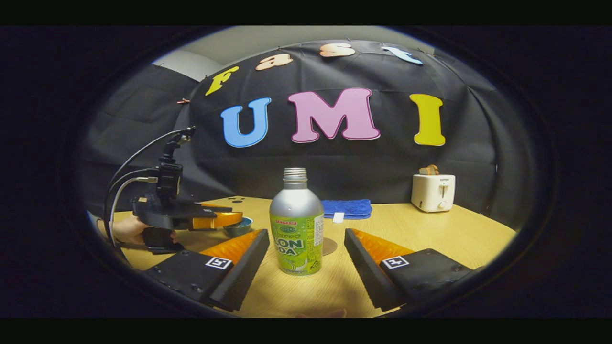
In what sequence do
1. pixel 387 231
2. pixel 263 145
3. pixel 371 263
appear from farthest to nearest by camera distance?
pixel 263 145
pixel 387 231
pixel 371 263

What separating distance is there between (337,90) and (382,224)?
2.027 feet

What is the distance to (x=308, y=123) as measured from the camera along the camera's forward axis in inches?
22.05

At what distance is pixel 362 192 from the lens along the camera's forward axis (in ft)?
1.945

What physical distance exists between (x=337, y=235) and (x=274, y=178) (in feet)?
1.466

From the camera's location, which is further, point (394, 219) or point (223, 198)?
point (223, 198)

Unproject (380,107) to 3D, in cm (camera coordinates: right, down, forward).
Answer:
(31.1, -36.2, 45.9)

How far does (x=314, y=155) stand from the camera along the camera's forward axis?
1.968 ft

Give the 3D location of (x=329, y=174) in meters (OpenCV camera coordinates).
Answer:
(0.098, -0.043, 0.609)

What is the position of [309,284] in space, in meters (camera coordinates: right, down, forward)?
(0.005, 0.182, 0.170)

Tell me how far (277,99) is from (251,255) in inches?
27.64

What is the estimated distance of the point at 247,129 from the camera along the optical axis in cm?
65.0

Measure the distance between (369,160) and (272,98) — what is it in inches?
21.86

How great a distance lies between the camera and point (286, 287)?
0.533 ft

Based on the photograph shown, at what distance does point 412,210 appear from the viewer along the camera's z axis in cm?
44.8

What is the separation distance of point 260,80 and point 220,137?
42.7 cm

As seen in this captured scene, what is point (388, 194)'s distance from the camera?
0.562 meters

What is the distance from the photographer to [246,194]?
29.96 inches

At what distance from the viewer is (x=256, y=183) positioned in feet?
2.367

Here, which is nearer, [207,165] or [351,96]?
[351,96]

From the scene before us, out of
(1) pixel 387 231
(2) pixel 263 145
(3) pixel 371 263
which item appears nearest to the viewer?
(3) pixel 371 263

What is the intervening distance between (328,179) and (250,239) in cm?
52.2
